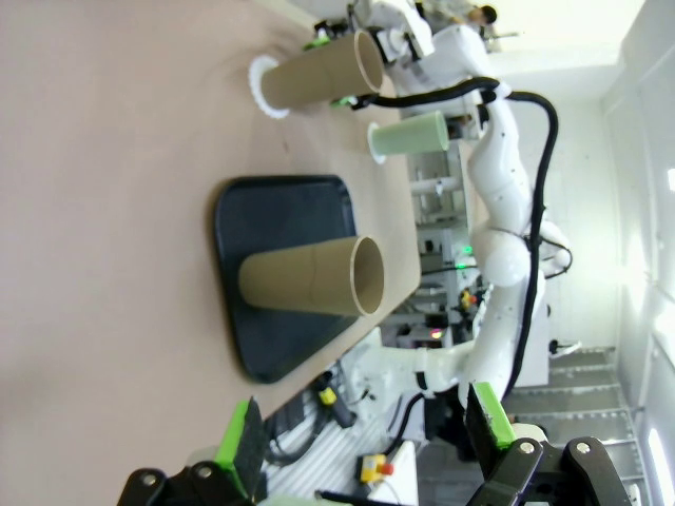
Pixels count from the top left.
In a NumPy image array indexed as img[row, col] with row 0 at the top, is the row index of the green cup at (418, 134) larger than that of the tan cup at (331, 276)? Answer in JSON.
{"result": "no"}
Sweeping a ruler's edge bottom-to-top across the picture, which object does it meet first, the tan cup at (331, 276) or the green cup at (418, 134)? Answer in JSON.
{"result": "the tan cup"}
